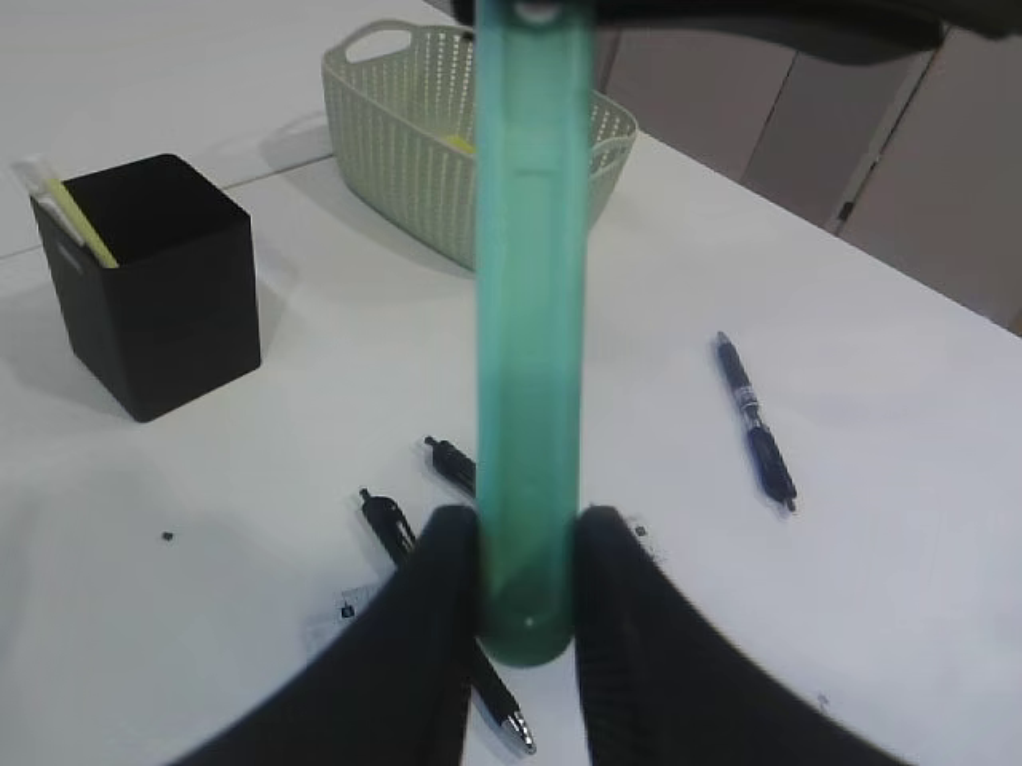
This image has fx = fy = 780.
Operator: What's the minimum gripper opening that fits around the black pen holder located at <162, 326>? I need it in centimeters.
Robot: 10.1 cm.
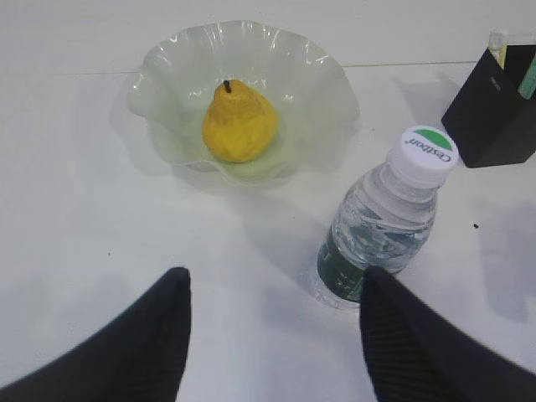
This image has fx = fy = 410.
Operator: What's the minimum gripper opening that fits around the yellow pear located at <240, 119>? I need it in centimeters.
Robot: 6.7 cm.
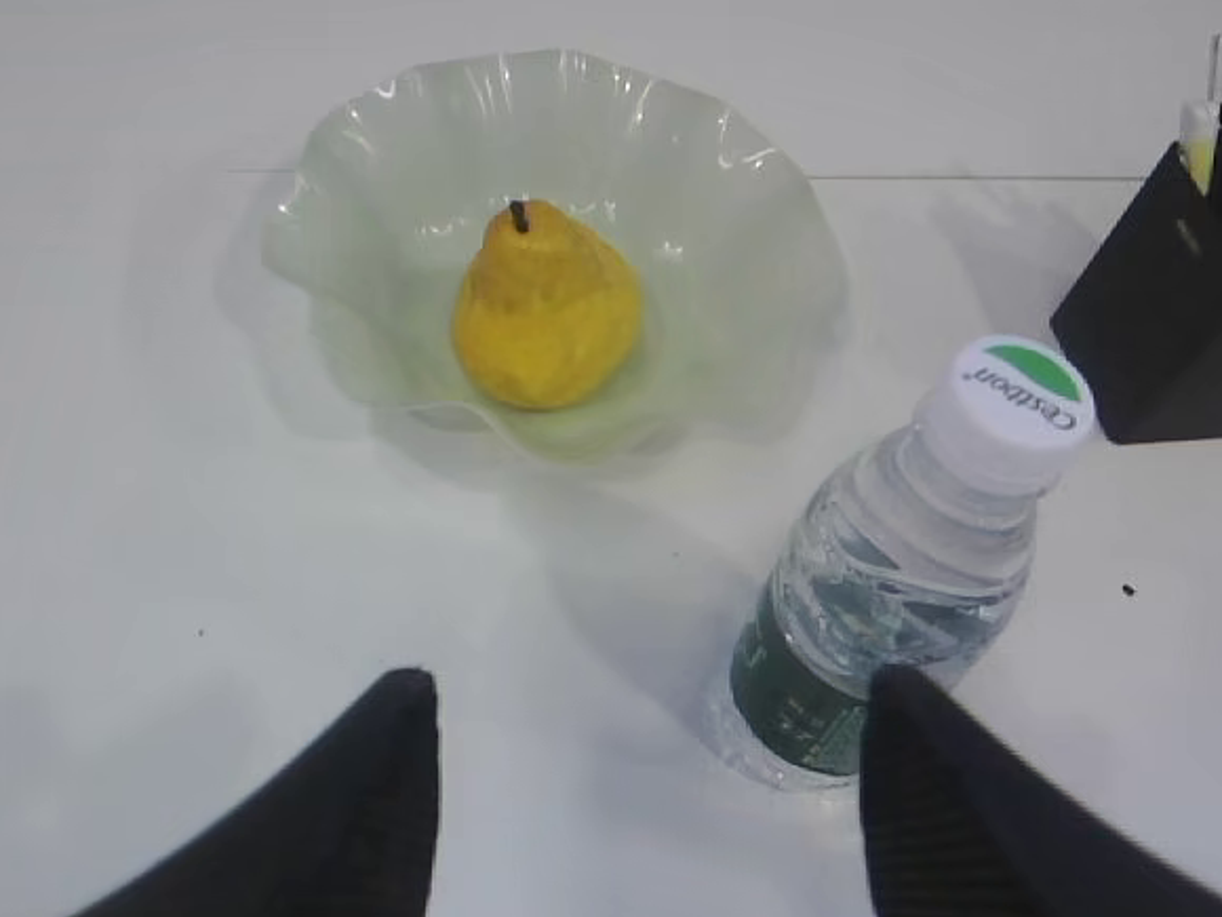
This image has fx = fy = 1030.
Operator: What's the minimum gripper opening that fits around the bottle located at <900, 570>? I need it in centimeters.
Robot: 5.5 cm.
